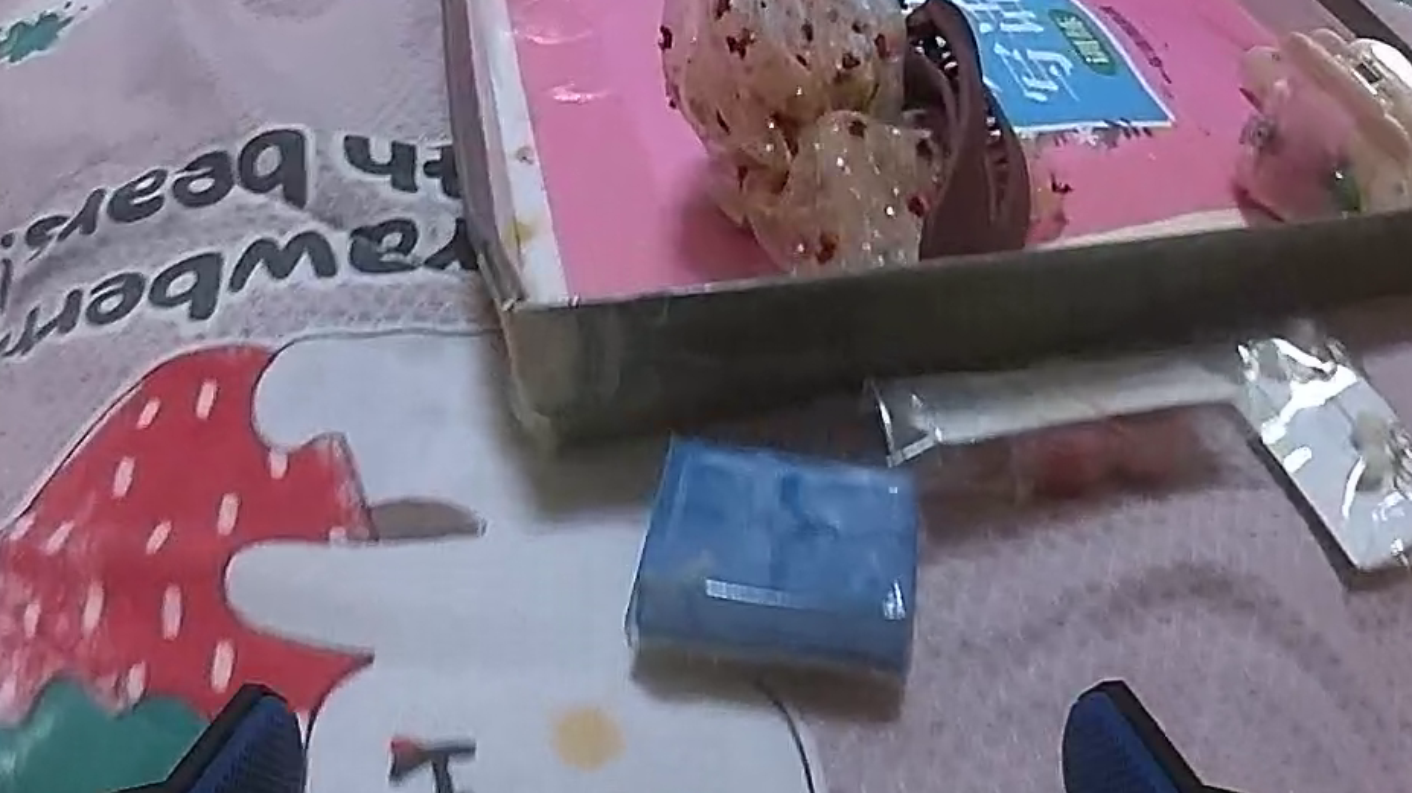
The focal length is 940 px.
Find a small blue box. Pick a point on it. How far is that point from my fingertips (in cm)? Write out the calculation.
Where the fingertips would meet: at (675, 686), depth: about 13.1 cm
Small blue box: at (774, 559), depth: about 13.8 cm
Forward = object depth - fingertip depth = 13.8 - 13.1 = 0.7 cm
Right of the fingertips: about 1.5 cm
Down from the fingertips: about -1.7 cm
Total distance = sqrt(forward^2 + right^2 + down^2) = sqrt(0.7^2 + 1.5^2 + (-1.7)^2) = 2.4 cm
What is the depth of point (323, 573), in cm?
15.9
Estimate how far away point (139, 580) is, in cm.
15.4
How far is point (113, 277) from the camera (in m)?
0.200
